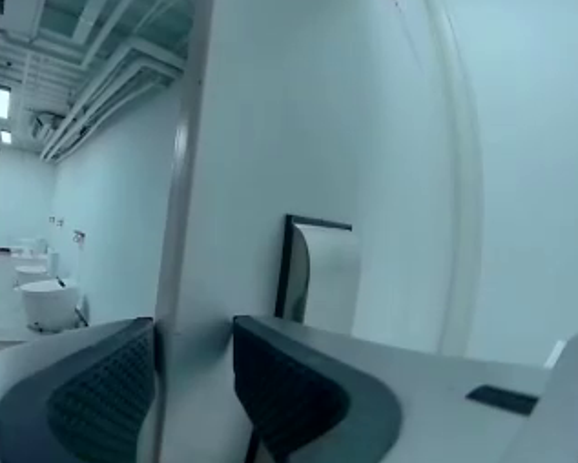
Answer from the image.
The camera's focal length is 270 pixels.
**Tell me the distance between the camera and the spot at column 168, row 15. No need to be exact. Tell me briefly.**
That's 4 feet.

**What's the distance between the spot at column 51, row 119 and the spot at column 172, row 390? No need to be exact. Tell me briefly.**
roughly 14 feet

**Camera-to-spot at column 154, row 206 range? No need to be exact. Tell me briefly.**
It's about 6 feet away.

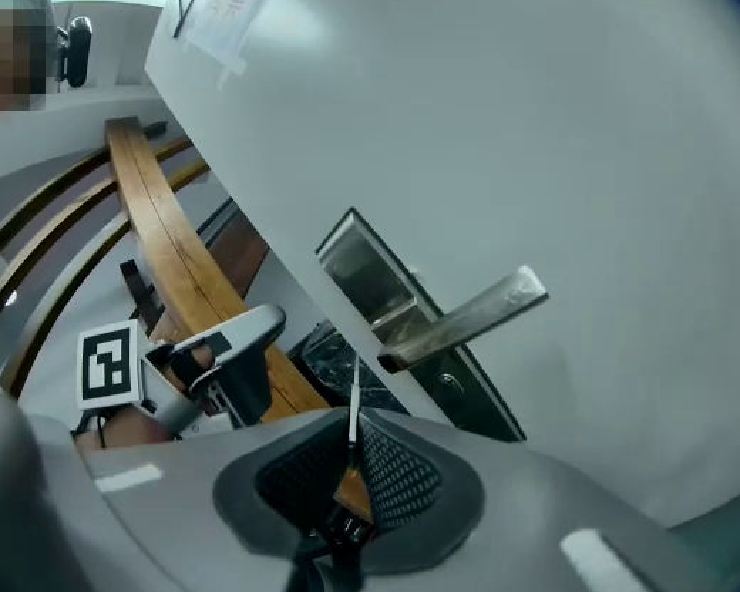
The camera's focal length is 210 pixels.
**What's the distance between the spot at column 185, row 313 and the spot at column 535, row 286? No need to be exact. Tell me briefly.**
roughly 2 feet

